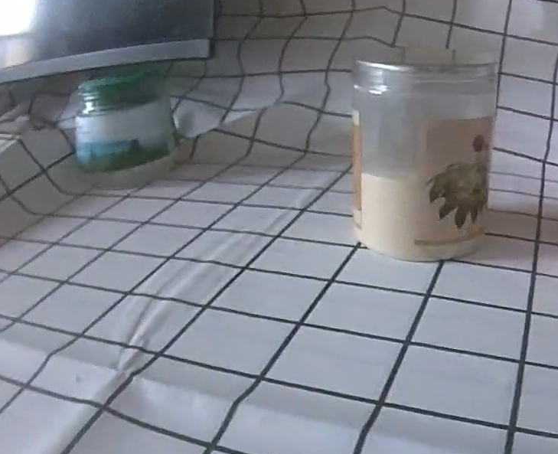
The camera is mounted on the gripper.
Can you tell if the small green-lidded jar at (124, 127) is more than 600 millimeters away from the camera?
No.
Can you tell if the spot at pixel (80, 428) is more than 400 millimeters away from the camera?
No.
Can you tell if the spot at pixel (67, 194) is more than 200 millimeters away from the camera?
Yes.
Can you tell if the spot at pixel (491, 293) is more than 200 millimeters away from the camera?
Yes.
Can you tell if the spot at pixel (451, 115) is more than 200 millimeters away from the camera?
Yes.
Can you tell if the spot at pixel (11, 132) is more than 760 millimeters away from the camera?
No.
